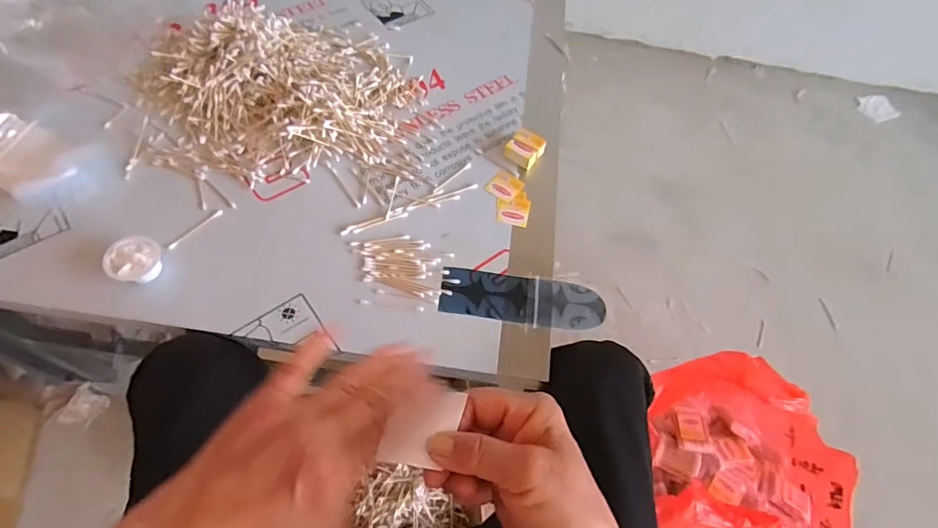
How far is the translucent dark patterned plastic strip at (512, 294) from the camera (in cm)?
57.4
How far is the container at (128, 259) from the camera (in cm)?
53.5
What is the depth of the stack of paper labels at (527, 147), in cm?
67.3
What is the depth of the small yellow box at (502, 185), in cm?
64.6
